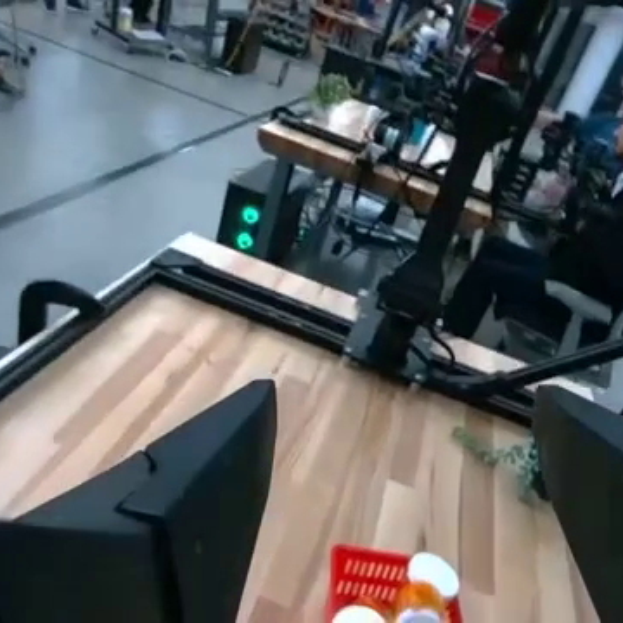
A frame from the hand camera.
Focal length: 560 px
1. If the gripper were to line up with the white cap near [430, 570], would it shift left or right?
Right
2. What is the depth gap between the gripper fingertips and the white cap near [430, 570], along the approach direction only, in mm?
Approximately 278 mm
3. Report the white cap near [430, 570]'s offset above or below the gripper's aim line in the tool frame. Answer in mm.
311 mm down
